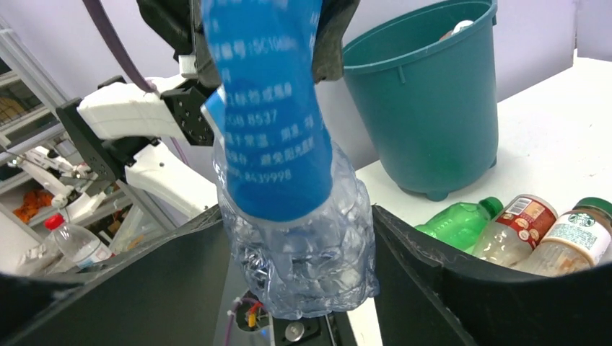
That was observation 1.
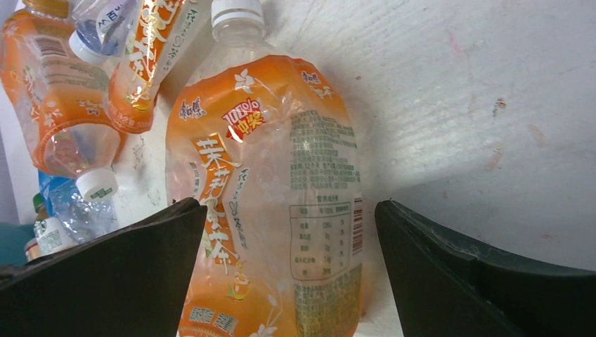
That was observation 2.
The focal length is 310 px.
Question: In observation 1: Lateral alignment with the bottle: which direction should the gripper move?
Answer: right

